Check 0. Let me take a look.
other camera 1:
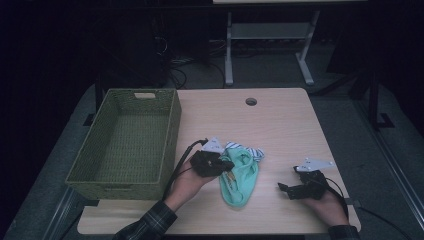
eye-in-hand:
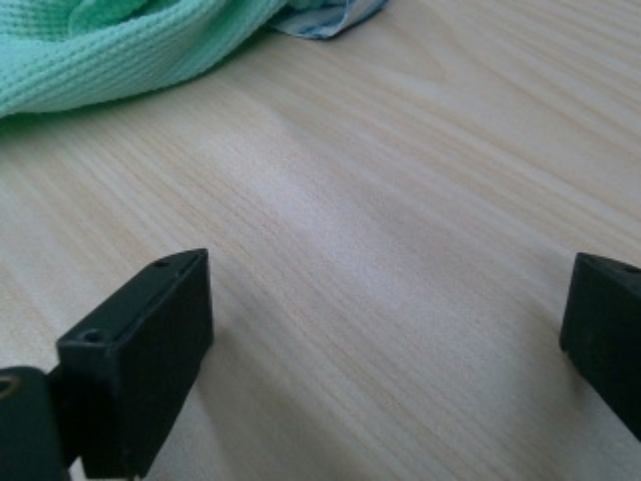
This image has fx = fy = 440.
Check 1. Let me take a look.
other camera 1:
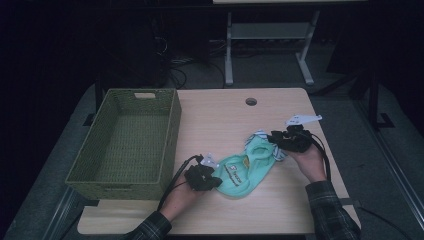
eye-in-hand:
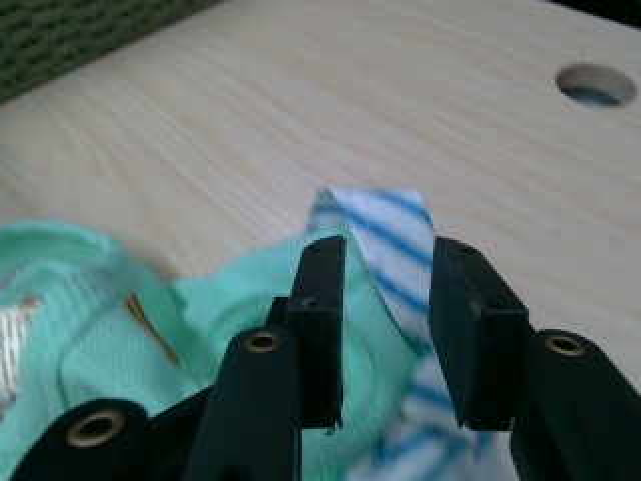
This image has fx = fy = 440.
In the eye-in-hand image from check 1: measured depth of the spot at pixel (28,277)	195 millimetres
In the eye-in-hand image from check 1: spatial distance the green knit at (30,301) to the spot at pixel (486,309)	188 millimetres
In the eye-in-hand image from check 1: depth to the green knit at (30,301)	187 millimetres
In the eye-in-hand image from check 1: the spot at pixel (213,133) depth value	274 millimetres
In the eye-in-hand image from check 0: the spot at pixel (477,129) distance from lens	132 millimetres
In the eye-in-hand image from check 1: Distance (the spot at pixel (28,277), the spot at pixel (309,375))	173 millimetres
